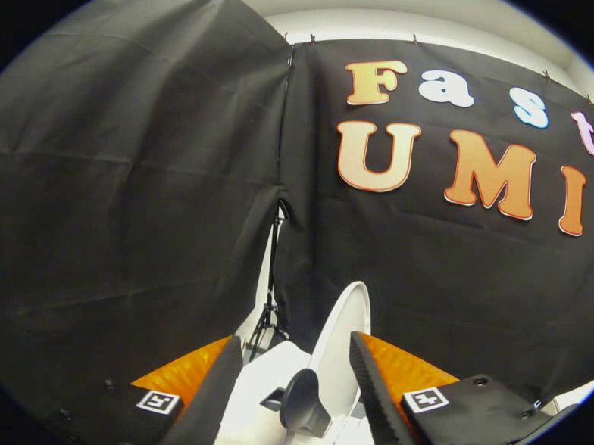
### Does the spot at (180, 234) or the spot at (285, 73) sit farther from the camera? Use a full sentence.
Comparing the spot at (285, 73) and the spot at (180, 234), the more distant object is the spot at (285, 73).

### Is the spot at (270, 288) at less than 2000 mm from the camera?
yes

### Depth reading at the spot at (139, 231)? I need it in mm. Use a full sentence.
Seen from the camera, the spot at (139, 231) lies at a depth of 682 mm.

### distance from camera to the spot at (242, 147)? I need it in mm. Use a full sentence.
The spot at (242, 147) appears at a camera distance of 1010 mm.

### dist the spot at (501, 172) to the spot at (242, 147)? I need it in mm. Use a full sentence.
A straight line from the spot at (501, 172) to the spot at (242, 147) would be 1098 mm long.

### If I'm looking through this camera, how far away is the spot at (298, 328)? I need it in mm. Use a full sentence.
The distance from the camera to the spot at (298, 328) is 1461 mm.

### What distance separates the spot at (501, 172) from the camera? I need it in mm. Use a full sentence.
Looking through the camera, the spot at (501, 172) is about 674 mm away.

